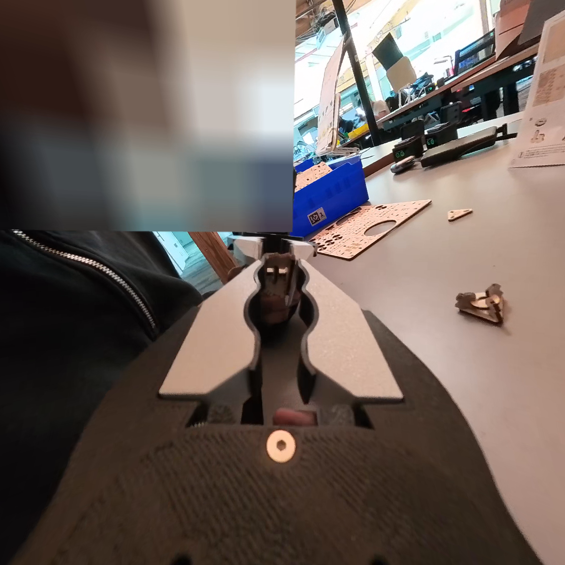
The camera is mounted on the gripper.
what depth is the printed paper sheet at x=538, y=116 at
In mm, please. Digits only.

323

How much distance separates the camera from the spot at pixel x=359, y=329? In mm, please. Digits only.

84

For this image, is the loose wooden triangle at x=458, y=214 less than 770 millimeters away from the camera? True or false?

True.

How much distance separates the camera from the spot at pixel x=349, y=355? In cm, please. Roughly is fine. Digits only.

7

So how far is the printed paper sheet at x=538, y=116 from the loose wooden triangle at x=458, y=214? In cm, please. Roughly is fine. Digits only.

18

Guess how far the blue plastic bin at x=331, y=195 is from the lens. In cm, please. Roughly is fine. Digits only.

55

